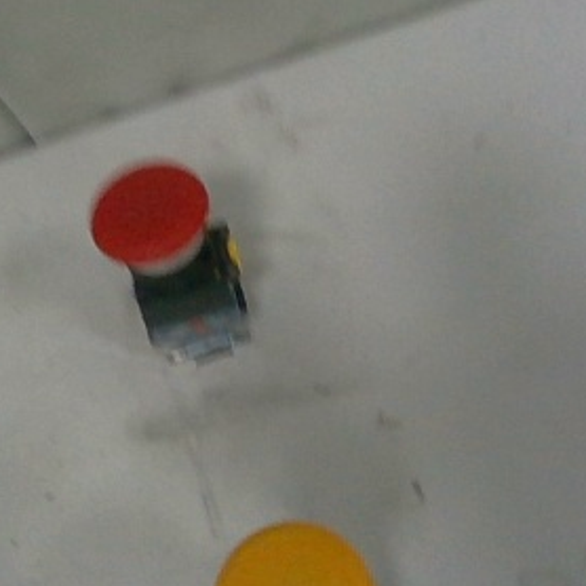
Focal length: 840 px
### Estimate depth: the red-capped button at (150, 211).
26.2 centimetres.

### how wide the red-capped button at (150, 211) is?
3.6 centimetres.

